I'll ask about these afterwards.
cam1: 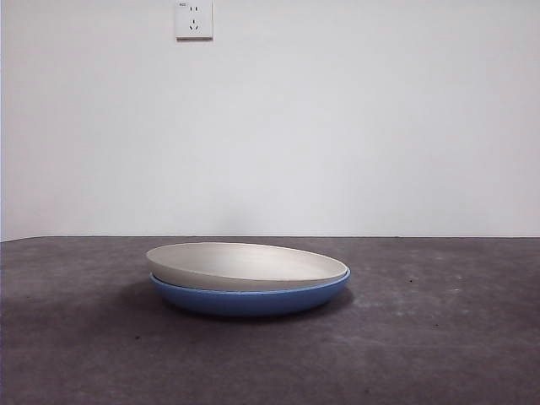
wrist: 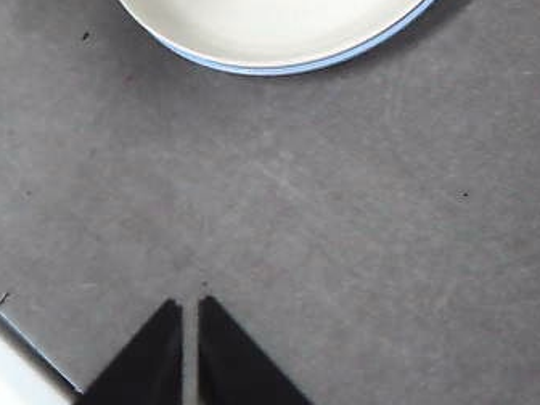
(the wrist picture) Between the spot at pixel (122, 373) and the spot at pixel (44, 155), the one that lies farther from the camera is the spot at pixel (44, 155).
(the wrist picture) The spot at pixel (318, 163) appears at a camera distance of 36.4 cm.
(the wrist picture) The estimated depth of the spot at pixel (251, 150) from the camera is 37.4 cm.
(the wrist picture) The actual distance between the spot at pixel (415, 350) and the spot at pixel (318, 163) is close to 9.8 cm.
